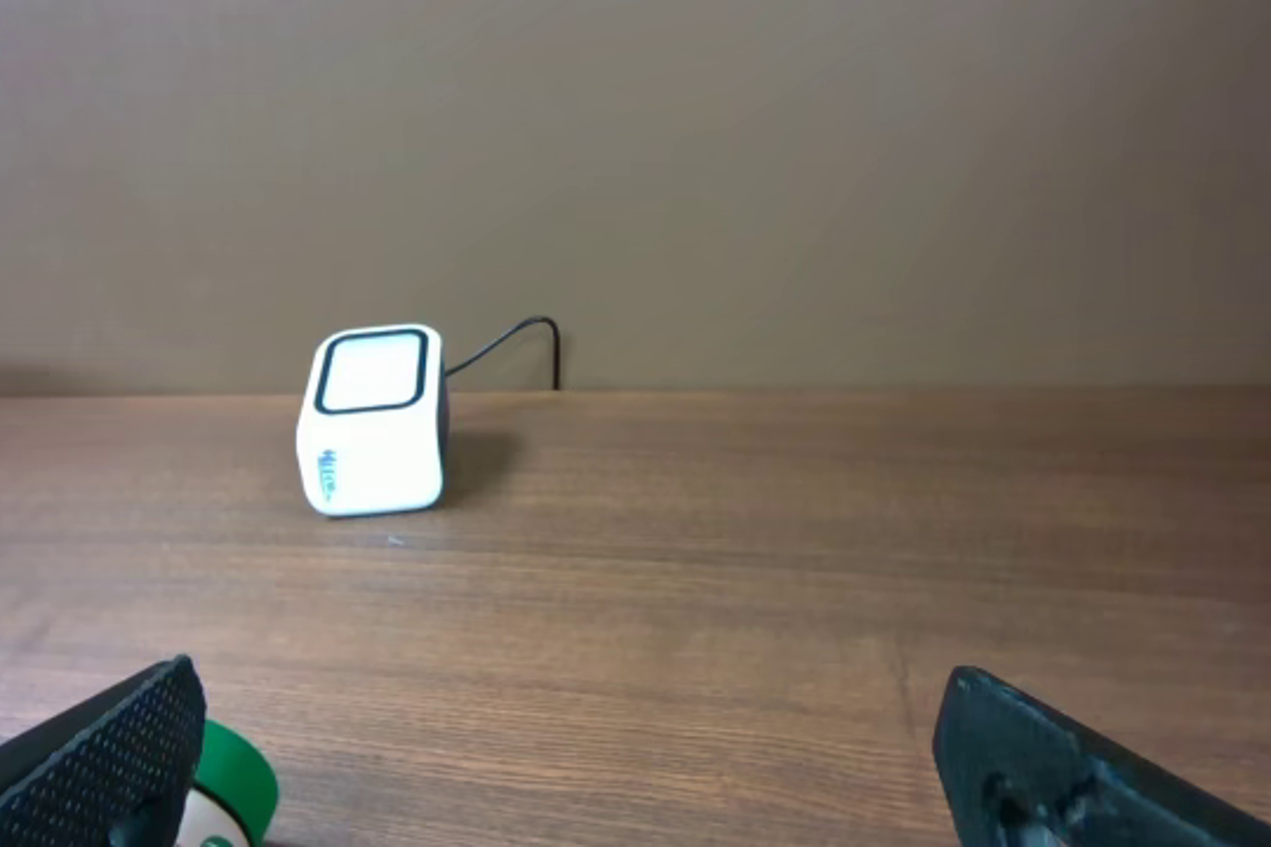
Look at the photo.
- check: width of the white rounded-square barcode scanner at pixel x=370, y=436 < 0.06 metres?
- no
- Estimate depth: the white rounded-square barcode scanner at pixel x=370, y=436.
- approximately 47.5 centimetres
